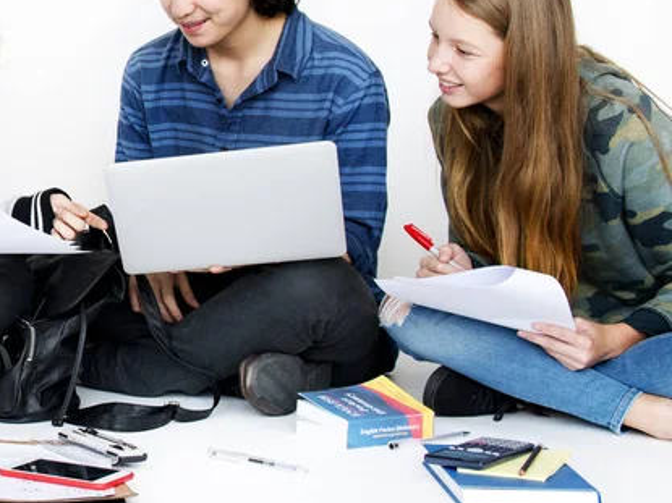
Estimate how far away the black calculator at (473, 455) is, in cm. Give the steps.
Opposite edges: (429, 463), (526, 441)
Real span parallel to the image plane ≈ 16.3 cm
Span in pixels = √((526 - 429)² + (463 - 441)²) = 99 px
Focal length ≈ 1290 px
Distance from the camera = focal length × real span / span in pixels = 1290 × 16.3 / 99 = 212.4 cm
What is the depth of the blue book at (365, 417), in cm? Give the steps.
Opposite edges: (297, 431), (427, 408)
Real span parallel to the image plane ≈ 24.3 cm
Span in pixels = √((427 - 297)² + (431 - 408)²) = 132 px
Distance from the camera = focal length × real span / span in pixels = 1290 × 24.3 / 132 = 237.5 cm
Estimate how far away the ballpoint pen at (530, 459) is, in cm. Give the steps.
Opposite edges: (541, 444), (518, 475)
Real span parallel to the image plane ≈ 6.3 cm
Span in pixels = √((541 - 518)² + (475 - 444)²) = 39 px
Distance from the camera = focal length × real span / span in pixels = 1290 × 6.3 / 39 = 208.4 cm
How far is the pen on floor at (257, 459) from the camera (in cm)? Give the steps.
Opposite edges: (207, 451), (307, 469)
Real span parallel to the image plane ≈ 17.6 cm
Span in pixels = √((307 - 207)² + (469 - 451)²) = 102 px
Distance from the camera = focal length × real span / span in pixels = 1290 × 17.6 / 102 = 222.6 cm
